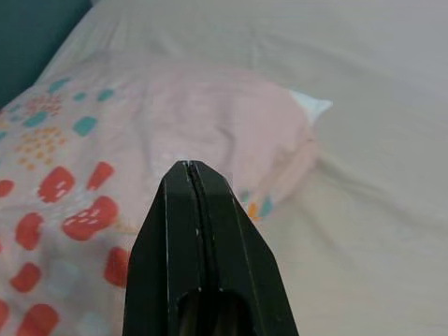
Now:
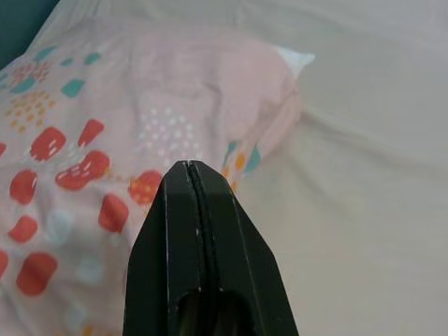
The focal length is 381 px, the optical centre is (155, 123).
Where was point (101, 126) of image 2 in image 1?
[111, 170]
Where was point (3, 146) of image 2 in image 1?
[11, 184]
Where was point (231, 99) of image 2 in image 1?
[245, 146]
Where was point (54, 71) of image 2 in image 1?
[67, 106]
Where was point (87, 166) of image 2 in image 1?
[95, 212]
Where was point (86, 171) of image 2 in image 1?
[94, 219]
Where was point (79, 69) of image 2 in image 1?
[92, 106]
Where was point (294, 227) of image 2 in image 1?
[305, 283]
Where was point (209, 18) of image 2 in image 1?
[223, 51]
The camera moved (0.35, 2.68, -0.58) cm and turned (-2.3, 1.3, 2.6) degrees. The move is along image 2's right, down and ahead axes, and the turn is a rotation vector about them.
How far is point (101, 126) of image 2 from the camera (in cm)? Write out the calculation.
Same point in image 1: (111, 170)
Lens distortion: small
Without the rotation = (111, 170) rotated by (2.3, -1.3, -2.6) degrees = (104, 157)
Parallax in y = 157 - 126 = 31 px
Pixels from centre = 157 - 123 = 34 px
Depth = (focal length * move down - pixels from centre * move ahead) / parallax = (381 * 2.68 - 34 * (-0.58)) / 31 = (1021.08 - (-19.72)) / 31 = 1040.8 / 31 = 33.6 cm
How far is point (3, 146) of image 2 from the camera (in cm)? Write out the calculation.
Same point in image 1: (11, 184)
Lens distortion: small
Without the rotation = (11, 184) rotated by (2.3, -1.3, -2.6) degrees = (5, 176)
Parallax in y = 176 - 146 = 30 px
Pixels from centre = 176 - 123 = 53 px
Depth = (focal length * move down - pixels from centre * move ahead) / parallax = (381 * 2.68 - 53 * (-0.58)) / 30 = (1021.08 - (-30.74)) / 30 = 1051.82 / 30 = 35.1 cm
